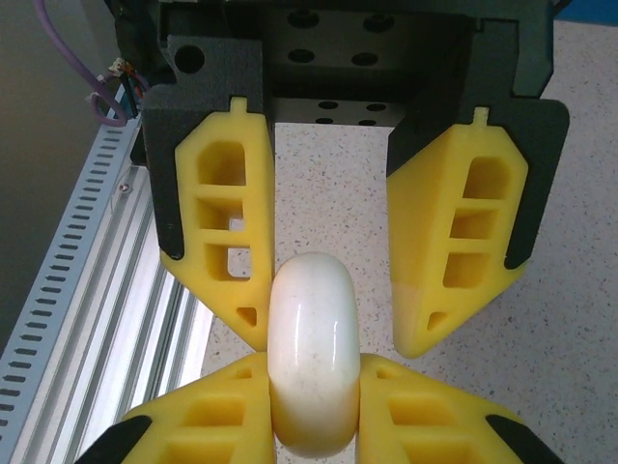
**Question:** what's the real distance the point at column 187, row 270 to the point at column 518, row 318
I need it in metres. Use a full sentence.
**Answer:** Measured in 3D, the distance from the point at column 187, row 270 to the point at column 518, row 318 is 0.359 meters.

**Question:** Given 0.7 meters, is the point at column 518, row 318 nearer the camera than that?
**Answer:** Yes.

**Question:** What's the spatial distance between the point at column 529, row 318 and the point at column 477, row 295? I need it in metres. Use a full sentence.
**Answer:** Taking depth into account, the point at column 529, row 318 and the point at column 477, row 295 are 0.320 meters apart.

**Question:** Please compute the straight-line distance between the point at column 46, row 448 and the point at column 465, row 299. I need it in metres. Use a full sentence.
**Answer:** The 3D distance between the point at column 46, row 448 and the point at column 465, row 299 comes to 0.350 meters.

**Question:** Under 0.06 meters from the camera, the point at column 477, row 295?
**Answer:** No.

